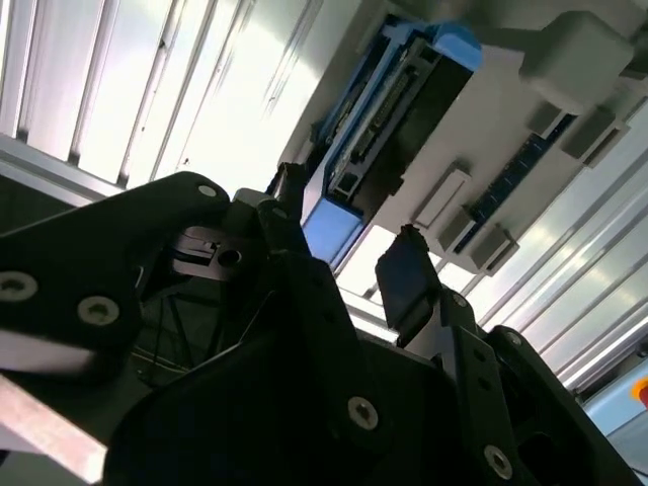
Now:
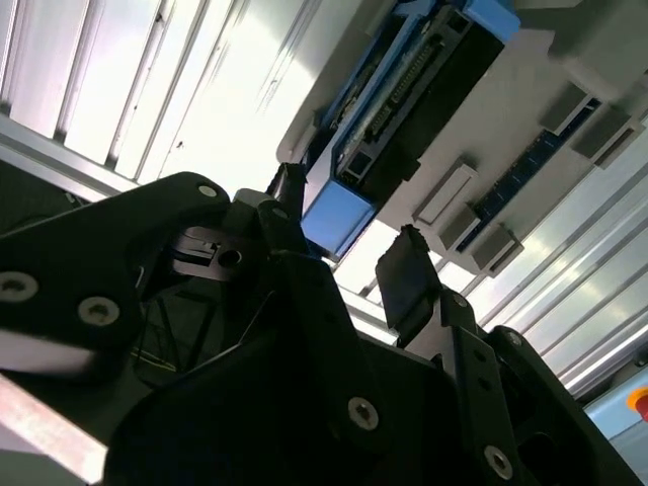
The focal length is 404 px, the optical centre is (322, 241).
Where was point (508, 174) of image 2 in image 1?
[501, 177]
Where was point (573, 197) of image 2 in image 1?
[566, 196]
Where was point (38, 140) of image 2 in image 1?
[54, 163]
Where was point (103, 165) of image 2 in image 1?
[115, 184]
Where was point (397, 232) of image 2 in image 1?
[396, 233]
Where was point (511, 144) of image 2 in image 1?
[502, 148]
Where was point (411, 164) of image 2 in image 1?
[397, 179]
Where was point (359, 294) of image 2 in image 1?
[362, 296]
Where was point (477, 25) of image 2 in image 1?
[446, 58]
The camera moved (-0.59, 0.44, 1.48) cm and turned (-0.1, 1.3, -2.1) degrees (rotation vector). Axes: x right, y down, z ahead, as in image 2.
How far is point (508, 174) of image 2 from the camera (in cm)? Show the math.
Same point in image 1: (501, 177)
Lens distortion: small
Corrected for the turn = (501, 177) rotated by (0.1, -1.3, 2.1) degrees = (492, 183)
Parallax in x = 492 - 508 = -16 px
Pixels from centre = 492 - 322 = 170 px
Depth = (focal length * move right - pixels from centre * move ahead) / parallax = (404 * (-0.59) - 170 * 1.48) / (-16) = (-238.36 - 251.6) / (-16) = -489.96 / (-16) = 30.6 cm
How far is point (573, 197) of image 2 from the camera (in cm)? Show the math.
Same point in image 1: (566, 196)
Lens distortion: small
Corrected for the turn = (566, 196) rotated by (0.1, -1.3, 2.1) degrees = (555, 205)
Parallax in x = 555 - 573 = -18 px
Pixels from centre = 555 - 322 = 233 px
Depth = (focal length * move right - pixels from centre * move ahead) / parallax = (404 * (-0.59) - 233 * 1.48) / (-18) = (-238.36 - 344.84) / (-18) = -583.2 / (-18) = 32.4 cm
